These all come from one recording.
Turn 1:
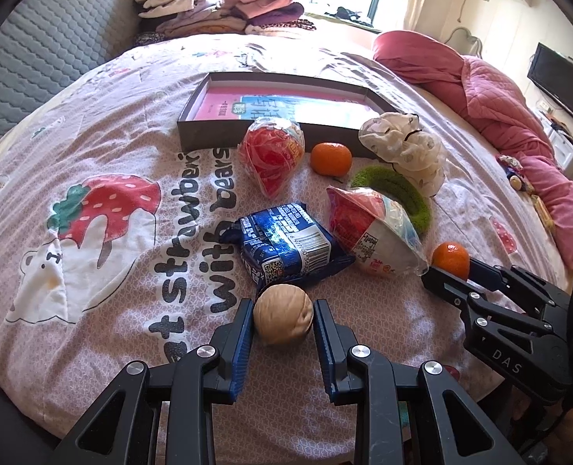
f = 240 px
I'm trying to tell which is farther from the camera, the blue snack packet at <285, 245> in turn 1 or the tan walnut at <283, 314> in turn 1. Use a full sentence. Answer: Looking at the blue snack packet at <285, 245> in turn 1 and the tan walnut at <283, 314> in turn 1, the one further back is the blue snack packet.
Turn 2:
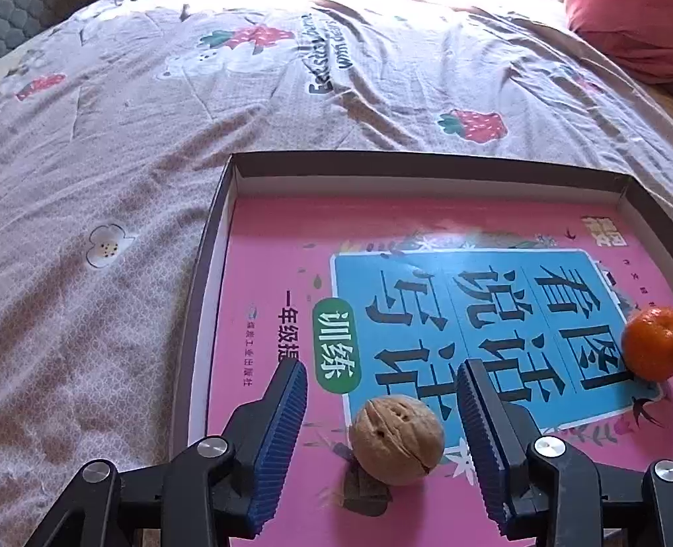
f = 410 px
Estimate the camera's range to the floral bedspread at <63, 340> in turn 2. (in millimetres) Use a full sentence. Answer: The floral bedspread at <63, 340> in turn 2 has a depth from the camera of 171 mm.
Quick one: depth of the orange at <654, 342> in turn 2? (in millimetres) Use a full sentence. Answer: The depth of the orange at <654, 342> in turn 2 is 157 mm.
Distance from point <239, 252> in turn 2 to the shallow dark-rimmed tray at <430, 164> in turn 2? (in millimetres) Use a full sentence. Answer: The shallow dark-rimmed tray at <430, 164> in turn 2 and point <239, 252> in turn 2 sit about 132 mm from each other.
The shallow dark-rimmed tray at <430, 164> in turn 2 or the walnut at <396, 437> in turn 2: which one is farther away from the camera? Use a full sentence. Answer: Comparing the shallow dark-rimmed tray at <430, 164> in turn 2 with the walnut at <396, 437> in turn 2, the object at greater depth is the shallow dark-rimmed tray.
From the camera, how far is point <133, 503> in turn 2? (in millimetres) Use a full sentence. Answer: The estimated depth of point <133, 503> in turn 2 from the camera is 67 mm.
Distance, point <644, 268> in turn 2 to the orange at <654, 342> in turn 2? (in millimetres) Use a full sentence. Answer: A string stretched from point <644, 268> in turn 2 to the orange at <654, 342> in turn 2 would measure 97 mm.
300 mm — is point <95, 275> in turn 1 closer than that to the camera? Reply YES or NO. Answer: YES
